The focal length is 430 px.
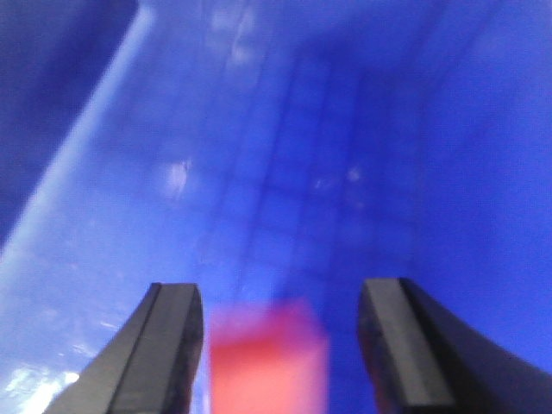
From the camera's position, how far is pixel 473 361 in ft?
0.24

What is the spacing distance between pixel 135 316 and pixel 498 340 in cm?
19.5

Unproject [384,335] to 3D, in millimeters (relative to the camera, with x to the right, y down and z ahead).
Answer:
(23, 31, 92)

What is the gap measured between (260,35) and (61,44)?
0.568 ft

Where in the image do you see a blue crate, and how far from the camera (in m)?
(285, 172), 0.353 m

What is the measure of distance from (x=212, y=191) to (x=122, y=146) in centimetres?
8.1

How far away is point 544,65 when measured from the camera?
0.24 m

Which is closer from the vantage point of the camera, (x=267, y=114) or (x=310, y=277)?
(x=310, y=277)

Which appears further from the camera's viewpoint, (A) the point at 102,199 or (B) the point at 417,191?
(B) the point at 417,191

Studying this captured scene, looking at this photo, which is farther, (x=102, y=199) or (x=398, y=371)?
(x=102, y=199)

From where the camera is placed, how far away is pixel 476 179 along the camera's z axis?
28.0 cm

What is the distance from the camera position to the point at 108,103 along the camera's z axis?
0.36 metres

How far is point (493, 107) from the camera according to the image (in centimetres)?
28.5

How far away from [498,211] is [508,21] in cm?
14.1

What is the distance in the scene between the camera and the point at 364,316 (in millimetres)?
110

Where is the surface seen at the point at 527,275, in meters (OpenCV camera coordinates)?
(0.123, 0.041, 0.210)

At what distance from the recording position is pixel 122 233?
31.0 cm

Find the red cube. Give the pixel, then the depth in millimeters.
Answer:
(268, 363), 228 millimeters

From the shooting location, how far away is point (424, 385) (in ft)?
0.25
